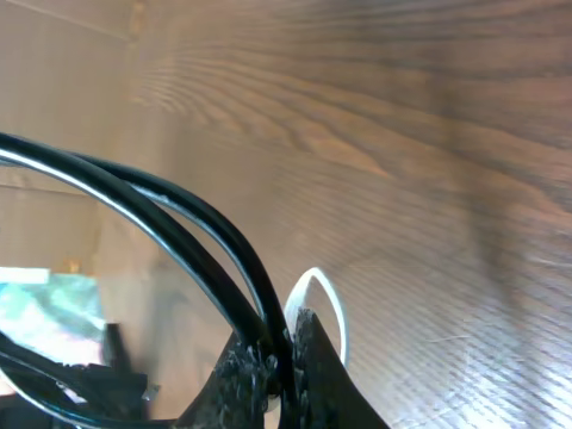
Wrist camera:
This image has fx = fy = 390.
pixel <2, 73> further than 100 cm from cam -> no
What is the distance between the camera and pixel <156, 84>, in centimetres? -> ~63.1 cm
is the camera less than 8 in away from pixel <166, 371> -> no
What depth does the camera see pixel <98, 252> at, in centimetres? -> ~93.9 cm
